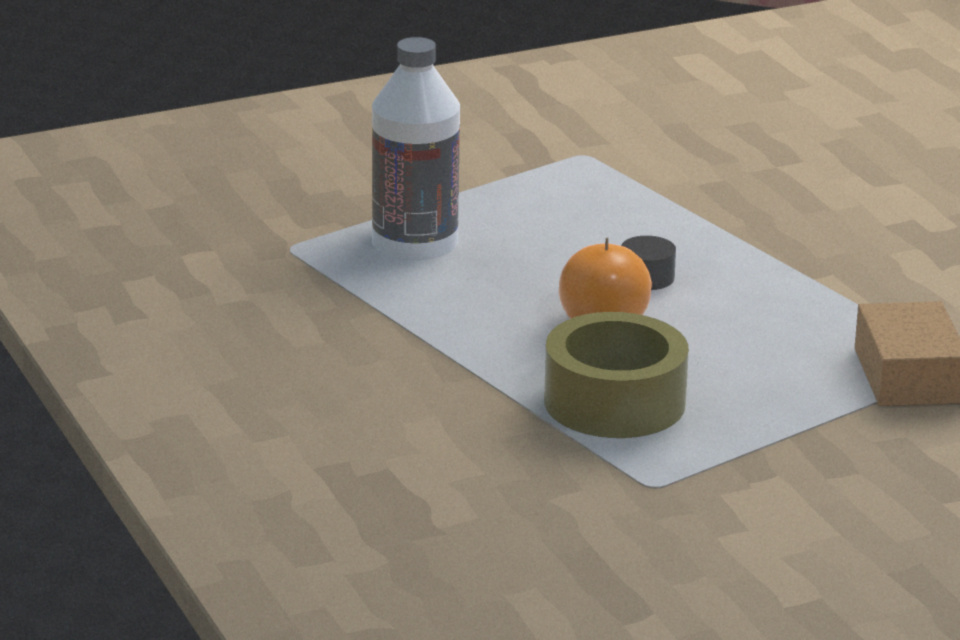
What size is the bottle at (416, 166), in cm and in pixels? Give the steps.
Actual size ≈ 17.9 cm
Edge pixels: (416, 37), (416, 259)
Apparent size = 259 - 37 = 222 px
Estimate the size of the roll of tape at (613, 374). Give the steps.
Actual size ≈ 10.2 cm
Edge pixels: (545, 372), (686, 377)
Apparent size = sqrt((686 - 545)^2 + (377 - 372)^2) = 141 px
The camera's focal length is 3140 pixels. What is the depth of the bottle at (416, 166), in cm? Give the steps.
Distance = focal length * actual size / apparent size = 3140 * 17.9 / 222 = 253.2 cm
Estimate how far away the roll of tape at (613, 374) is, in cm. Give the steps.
Distance = focal length * actual size / apparent size = 3140 * 10.2 / 141 = 227.1 cm
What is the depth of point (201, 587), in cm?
208.8
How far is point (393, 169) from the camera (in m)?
2.477
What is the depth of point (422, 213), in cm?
249.1
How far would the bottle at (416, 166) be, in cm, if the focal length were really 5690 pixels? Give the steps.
Distance = focal length * actual size / apparent size = 5690 * 17.9 / 222 = 458.8 cm
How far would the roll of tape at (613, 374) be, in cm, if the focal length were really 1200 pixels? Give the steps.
Distance = focal length * actual size / apparent size = 1200 * 10.2 / 141 = 86.8 cm
